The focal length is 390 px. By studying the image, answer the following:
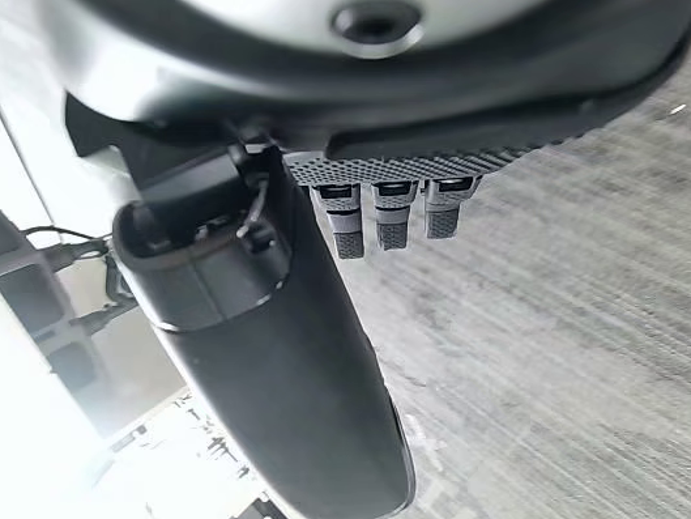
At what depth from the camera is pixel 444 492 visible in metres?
1.22

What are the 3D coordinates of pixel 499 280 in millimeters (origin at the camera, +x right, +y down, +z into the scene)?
(288, 40, 742)

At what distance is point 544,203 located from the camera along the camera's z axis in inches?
24.96

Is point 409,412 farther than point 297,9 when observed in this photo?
Yes

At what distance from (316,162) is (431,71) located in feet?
0.12

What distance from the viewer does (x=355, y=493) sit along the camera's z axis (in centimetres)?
8.4

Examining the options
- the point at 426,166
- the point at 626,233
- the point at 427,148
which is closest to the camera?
the point at 427,148

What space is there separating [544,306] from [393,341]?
0.43 m

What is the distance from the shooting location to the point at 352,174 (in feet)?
0.31

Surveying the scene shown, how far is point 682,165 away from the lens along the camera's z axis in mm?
510

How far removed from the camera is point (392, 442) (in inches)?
3.49

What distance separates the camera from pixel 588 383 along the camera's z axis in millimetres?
710

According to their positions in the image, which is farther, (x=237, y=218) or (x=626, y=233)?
(x=626, y=233)

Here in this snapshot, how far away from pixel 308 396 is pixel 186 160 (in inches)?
1.83

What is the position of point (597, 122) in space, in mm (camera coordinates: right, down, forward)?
(39, -21, 63)

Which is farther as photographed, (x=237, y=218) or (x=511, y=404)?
(x=511, y=404)

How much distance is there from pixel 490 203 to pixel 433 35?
0.69m

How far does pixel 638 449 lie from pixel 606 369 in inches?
6.89

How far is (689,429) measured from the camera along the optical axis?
625mm

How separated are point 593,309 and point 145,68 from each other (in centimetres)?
74.4

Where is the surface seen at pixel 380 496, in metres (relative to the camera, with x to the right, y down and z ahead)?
(0.008, 0.053, 0.085)

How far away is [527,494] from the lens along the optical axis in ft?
3.15

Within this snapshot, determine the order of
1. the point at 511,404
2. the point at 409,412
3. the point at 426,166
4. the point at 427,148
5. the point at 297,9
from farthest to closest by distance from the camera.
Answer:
the point at 409,412 > the point at 511,404 > the point at 426,166 > the point at 427,148 > the point at 297,9
